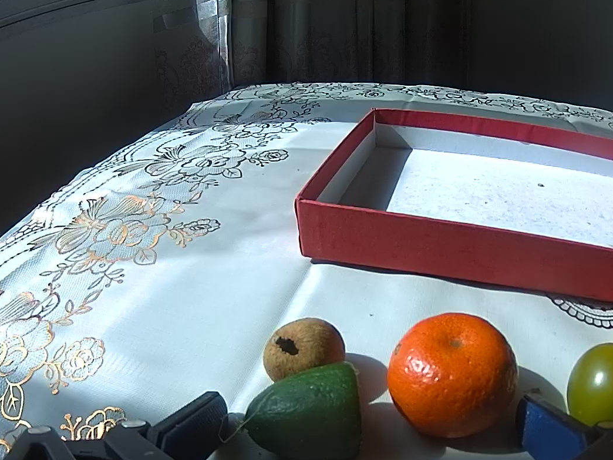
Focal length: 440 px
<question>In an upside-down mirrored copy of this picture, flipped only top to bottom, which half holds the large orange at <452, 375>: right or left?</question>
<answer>right</answer>
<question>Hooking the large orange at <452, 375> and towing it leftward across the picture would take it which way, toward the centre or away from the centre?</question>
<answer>toward the centre</answer>
